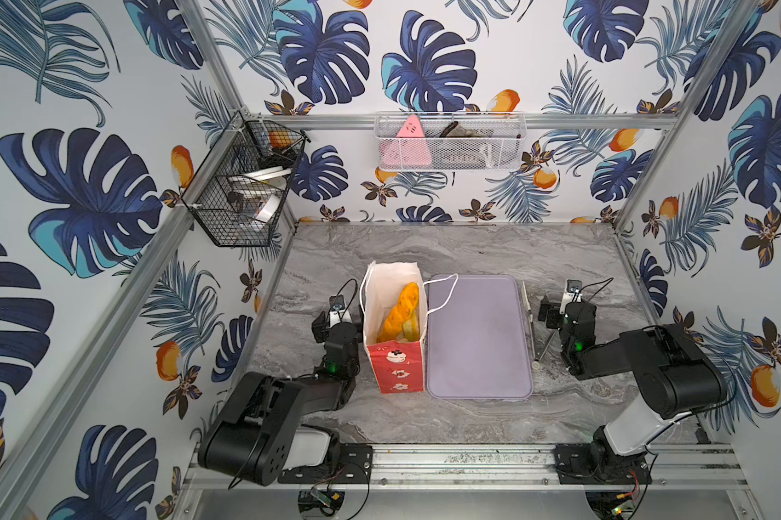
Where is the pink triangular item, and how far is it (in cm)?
(408, 149), 88.5 cm
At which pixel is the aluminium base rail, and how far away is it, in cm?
(395, 465), 77.2 cm
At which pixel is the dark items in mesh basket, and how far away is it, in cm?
(457, 146), 96.0 cm
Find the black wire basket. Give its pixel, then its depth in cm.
(240, 194), 82.5 cm
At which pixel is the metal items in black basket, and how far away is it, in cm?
(256, 194), 83.4 cm
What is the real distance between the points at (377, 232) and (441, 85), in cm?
53.2
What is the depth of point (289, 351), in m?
0.934
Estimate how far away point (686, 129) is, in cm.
94.8
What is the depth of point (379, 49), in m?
0.821
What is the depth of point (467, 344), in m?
0.943
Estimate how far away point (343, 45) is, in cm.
81.7
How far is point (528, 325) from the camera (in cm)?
96.5
